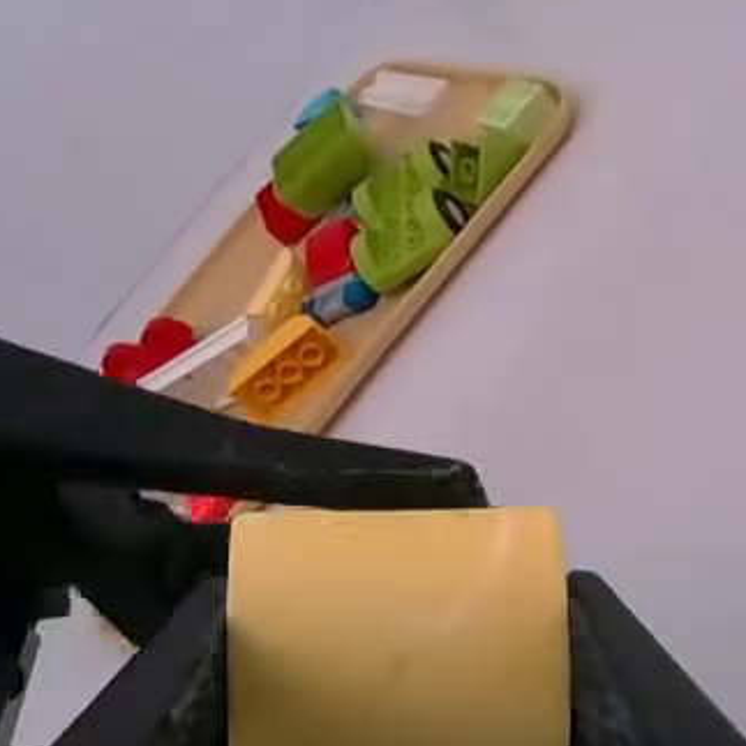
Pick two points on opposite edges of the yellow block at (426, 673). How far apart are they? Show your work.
Actual span ≈ 3.1 cm
Edges: (229, 673), (569, 673)
Span in pixels = 569 − 229 = 340 px
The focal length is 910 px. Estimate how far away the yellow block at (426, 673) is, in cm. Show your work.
Depth = focal length × actual span / span in pixels = 910 × 3.1 / 340 = 8.3 cm
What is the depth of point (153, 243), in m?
0.78
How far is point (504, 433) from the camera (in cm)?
37.5
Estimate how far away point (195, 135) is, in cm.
77.7
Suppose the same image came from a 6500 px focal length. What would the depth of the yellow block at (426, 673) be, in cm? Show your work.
Depth = focal length × actual span / span in pixels = 6500 × 3.1 / 340 = 59.3 cm
